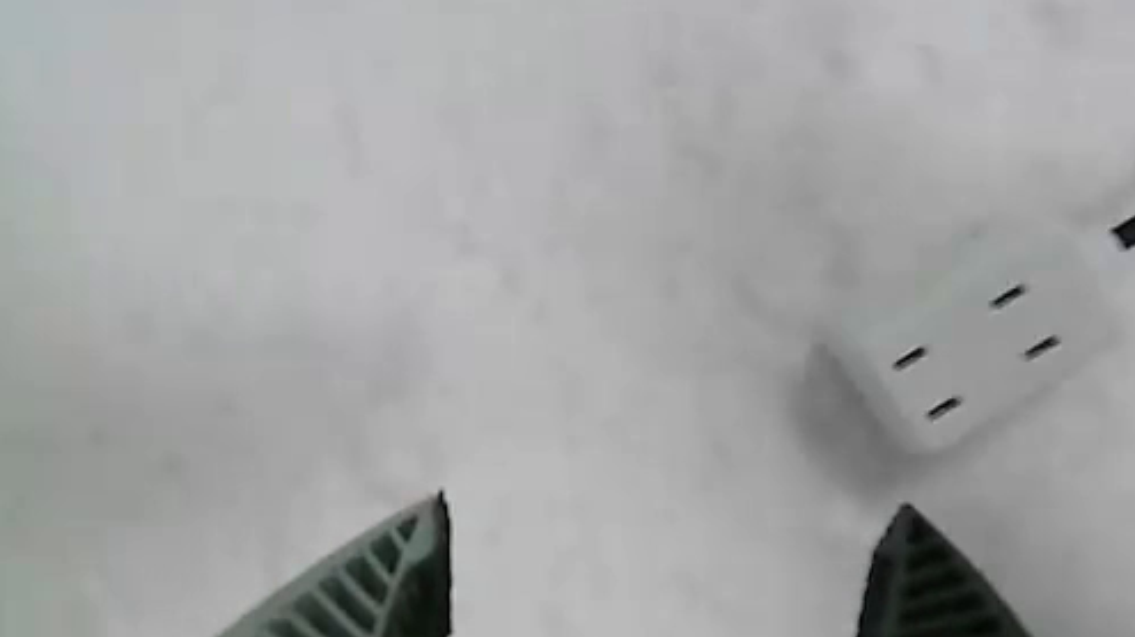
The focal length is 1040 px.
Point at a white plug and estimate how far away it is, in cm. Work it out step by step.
Position in the image: (1003, 315)
Opposite edges: (865, 396), (1102, 256)
Apparent size = √((1102 - 865)² + (396 - 256)²) = 275 px
Actual size ≈ 5.1 cm
Distance = focal length · actual size / apparent size = 1040 · 5.1 / 275 = 19.3 cm
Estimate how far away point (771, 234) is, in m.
0.21
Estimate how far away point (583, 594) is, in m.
0.22
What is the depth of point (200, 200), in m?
0.22
